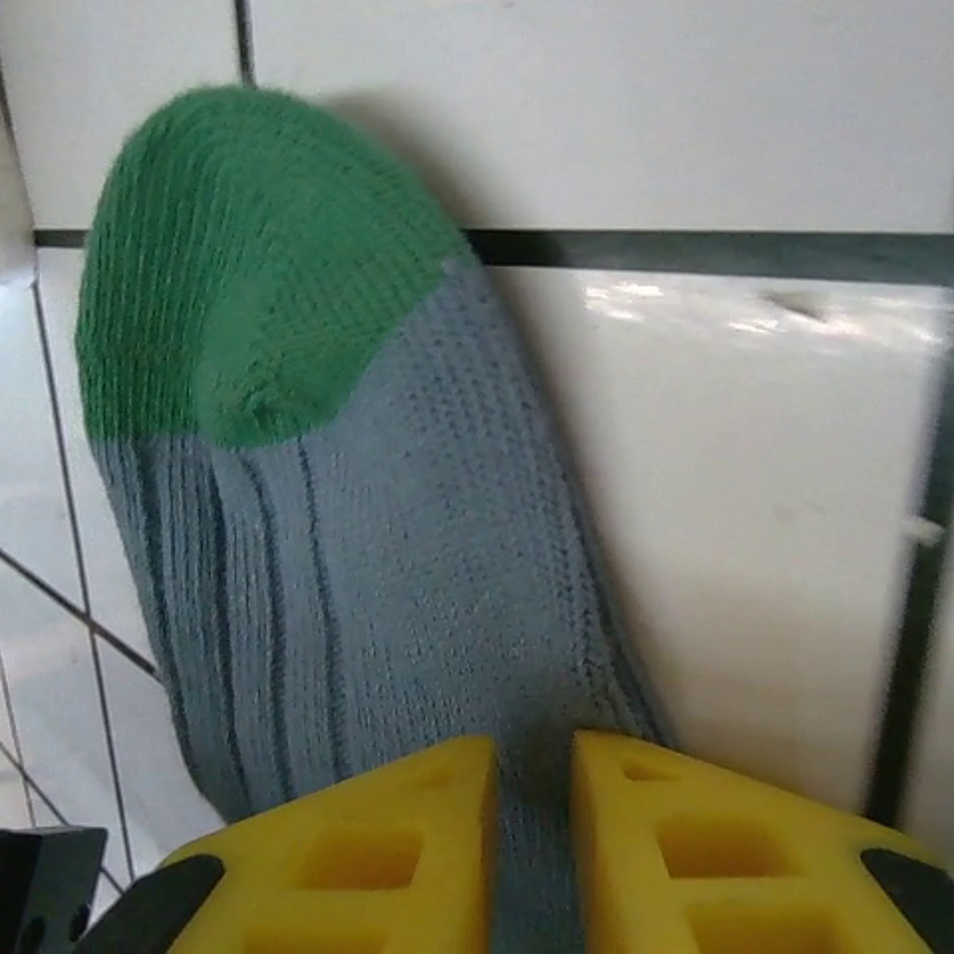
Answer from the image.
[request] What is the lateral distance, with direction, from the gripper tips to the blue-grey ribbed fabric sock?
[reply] 26 millimeters left, approximately.
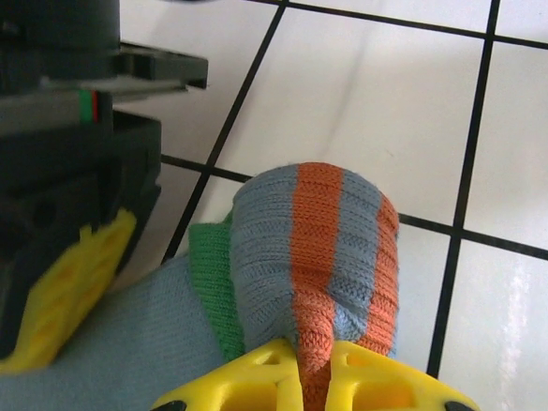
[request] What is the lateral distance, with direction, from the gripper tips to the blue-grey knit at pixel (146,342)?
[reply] 51 millimeters left, approximately.
